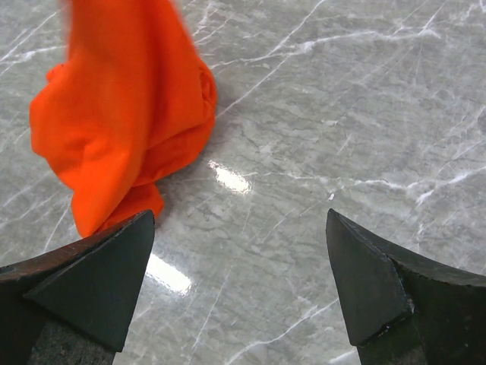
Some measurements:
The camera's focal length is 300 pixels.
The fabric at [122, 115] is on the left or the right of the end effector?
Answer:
My answer: left.
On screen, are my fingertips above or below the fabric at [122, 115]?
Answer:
The fingertips appear below the fabric at [122, 115] in the picture.
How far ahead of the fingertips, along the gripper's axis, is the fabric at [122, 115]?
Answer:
Still 0.134 metres.
